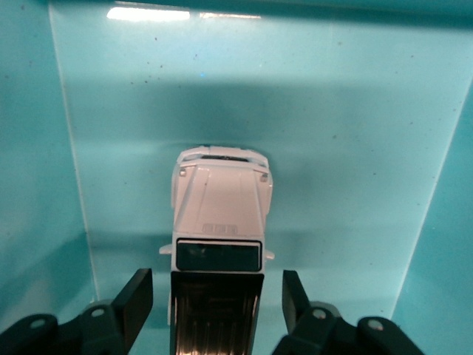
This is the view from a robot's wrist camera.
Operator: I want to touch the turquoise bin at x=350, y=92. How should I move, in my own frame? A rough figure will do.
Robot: Right 7 centimetres / up 11 centimetres / forward 0 centimetres
